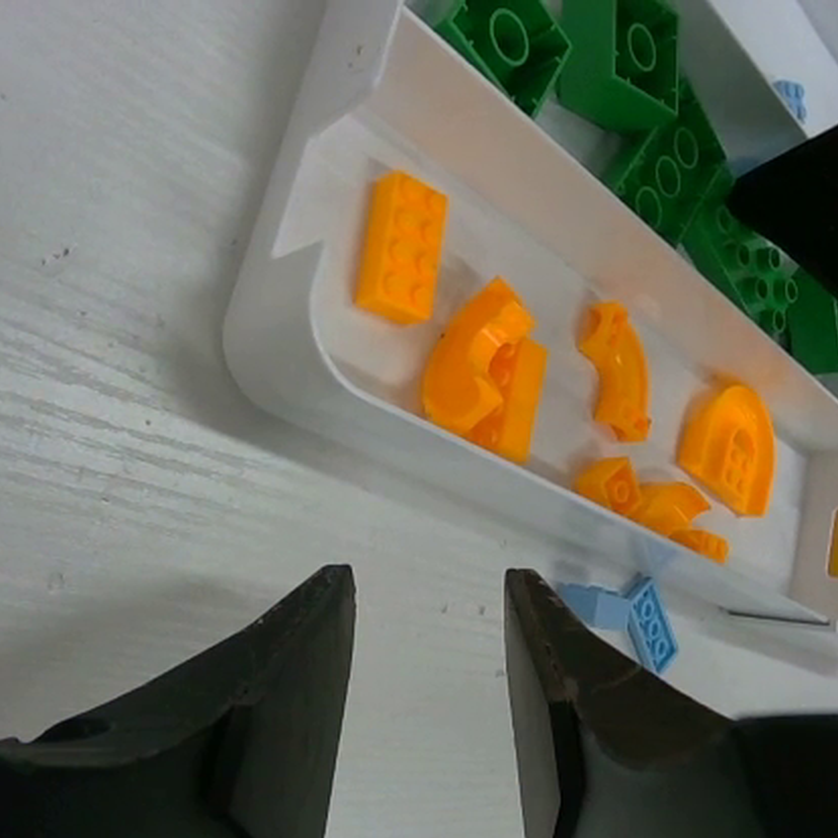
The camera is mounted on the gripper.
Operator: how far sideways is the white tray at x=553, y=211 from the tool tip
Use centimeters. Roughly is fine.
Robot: Right 3 centimeters
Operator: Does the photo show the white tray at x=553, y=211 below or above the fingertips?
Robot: Above
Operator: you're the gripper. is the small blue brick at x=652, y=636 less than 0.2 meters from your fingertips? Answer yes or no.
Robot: Yes
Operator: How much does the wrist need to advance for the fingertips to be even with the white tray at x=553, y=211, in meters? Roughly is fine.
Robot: Around 0.11 meters
